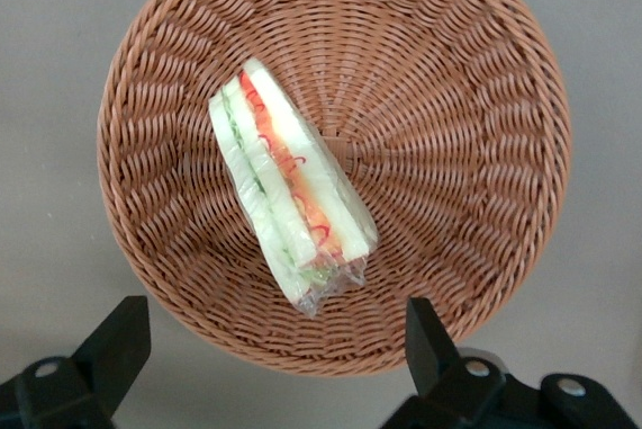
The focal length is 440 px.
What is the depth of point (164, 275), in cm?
29.1
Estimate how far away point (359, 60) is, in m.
0.296
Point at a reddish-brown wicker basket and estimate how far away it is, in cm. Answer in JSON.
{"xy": [457, 57], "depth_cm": 29.5}
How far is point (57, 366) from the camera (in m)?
0.106
